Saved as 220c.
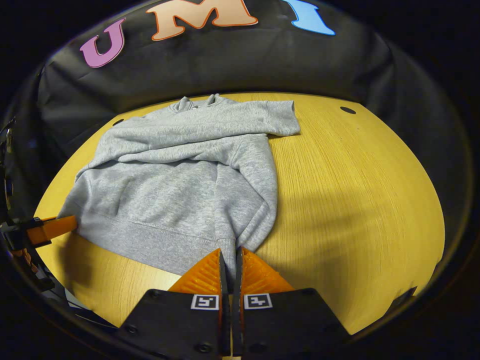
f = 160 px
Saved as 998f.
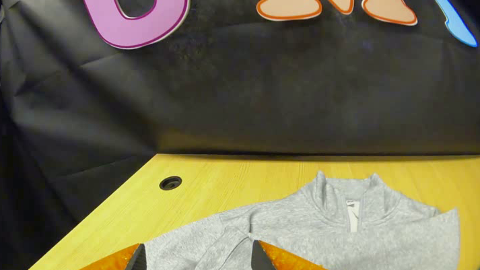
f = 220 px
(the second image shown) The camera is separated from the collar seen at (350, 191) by 34 centimeters.
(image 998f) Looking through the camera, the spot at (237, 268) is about 22 centimeters away.
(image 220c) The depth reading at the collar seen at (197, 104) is 41 centimeters.
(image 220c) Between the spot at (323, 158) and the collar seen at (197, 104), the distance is 38 centimeters.
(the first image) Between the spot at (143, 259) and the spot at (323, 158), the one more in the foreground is the spot at (143, 259).
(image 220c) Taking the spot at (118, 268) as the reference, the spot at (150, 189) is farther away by 8 centimeters.
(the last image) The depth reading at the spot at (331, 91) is 38 centimeters.
